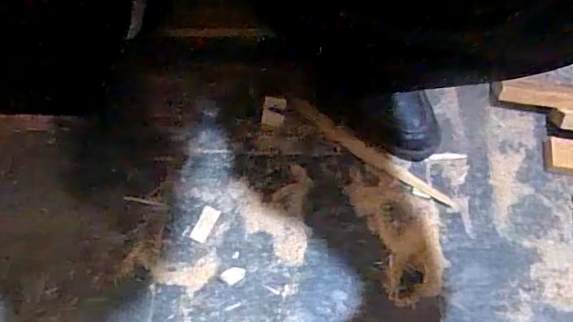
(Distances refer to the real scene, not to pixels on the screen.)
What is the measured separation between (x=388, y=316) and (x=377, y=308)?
0.014 m

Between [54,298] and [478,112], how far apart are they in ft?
1.716

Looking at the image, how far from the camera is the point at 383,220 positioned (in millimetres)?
569

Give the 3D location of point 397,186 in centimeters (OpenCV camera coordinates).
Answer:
(12.6, 2.8, 58.3)

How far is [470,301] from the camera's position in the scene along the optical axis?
536 millimetres

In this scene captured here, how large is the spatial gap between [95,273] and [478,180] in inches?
17.07

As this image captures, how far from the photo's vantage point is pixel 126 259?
1.796 feet

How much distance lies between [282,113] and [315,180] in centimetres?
9.0

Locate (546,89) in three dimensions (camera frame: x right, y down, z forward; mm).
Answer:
(335, -92, 663)

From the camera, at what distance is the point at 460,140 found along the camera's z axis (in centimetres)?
60.7

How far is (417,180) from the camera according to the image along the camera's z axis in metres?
0.586

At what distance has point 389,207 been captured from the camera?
57.4 cm

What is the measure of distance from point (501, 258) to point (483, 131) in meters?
0.154

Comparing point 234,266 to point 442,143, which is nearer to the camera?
point 234,266

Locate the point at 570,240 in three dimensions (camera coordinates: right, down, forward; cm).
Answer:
(31.0, 8.7, 56.2)

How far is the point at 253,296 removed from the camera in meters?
0.534

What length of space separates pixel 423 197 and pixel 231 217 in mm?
216

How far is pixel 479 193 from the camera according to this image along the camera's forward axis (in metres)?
0.580

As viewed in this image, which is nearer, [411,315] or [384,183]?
[411,315]

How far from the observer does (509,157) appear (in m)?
0.607
